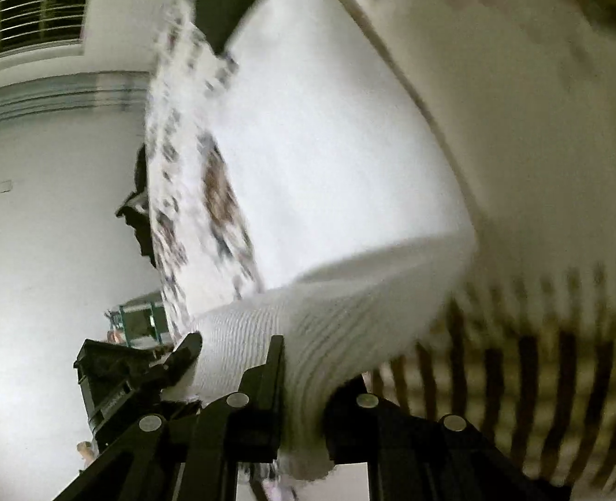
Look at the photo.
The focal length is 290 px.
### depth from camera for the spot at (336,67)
26.0 cm

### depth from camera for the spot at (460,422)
6.0 cm

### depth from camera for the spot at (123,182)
213.9 cm

